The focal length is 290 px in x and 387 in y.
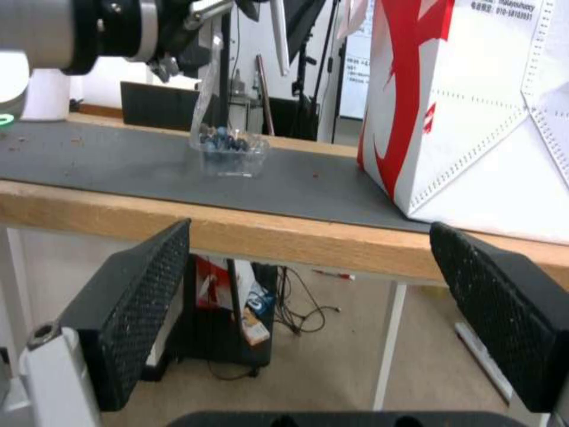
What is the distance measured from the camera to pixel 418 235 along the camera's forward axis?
27.8 centimetres

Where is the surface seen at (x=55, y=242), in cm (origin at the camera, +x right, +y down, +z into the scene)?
(-82.7, 7.0, 102.6)

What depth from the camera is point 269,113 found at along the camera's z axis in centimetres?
276.9

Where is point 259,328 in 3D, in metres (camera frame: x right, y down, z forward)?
(-0.117, 0.377, 1.291)

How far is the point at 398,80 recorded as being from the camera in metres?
0.334

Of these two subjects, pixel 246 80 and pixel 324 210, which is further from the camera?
pixel 246 80

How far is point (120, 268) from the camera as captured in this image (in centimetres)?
8.5

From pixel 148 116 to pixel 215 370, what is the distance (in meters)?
0.834

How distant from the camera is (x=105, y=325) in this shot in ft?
0.221

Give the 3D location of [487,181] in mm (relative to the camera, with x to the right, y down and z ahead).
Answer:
(208, -28, 294)

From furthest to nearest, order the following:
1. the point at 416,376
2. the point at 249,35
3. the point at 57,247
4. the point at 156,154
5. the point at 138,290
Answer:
the point at 249,35
the point at 416,376
the point at 57,247
the point at 156,154
the point at 138,290

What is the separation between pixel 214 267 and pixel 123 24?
40.48 inches

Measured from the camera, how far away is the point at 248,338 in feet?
4.085

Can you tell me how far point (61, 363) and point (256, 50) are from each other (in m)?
2.944

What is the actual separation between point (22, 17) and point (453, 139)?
363 millimetres

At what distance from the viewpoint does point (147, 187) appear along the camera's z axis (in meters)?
0.301

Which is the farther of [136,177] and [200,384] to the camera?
[200,384]

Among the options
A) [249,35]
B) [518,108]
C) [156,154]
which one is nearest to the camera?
[518,108]

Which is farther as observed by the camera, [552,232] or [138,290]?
[552,232]

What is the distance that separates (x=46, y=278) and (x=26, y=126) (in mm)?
753

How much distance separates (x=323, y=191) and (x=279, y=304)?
131.9 centimetres

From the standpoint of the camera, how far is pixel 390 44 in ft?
1.153

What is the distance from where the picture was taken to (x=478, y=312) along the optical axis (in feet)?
0.302
